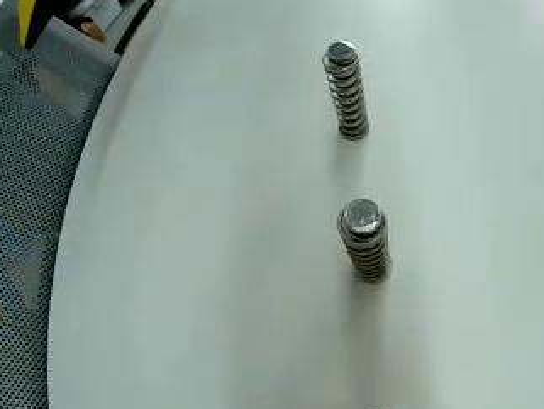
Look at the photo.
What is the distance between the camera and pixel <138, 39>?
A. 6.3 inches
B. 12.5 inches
B.
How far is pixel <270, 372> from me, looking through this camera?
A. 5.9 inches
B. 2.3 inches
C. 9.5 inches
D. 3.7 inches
A.
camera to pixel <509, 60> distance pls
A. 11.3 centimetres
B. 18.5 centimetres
B.
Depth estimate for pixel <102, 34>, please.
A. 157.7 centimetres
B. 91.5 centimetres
A.
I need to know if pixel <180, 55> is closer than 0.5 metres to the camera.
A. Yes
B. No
A.
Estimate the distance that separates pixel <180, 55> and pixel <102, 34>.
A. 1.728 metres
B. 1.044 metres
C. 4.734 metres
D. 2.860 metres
A.
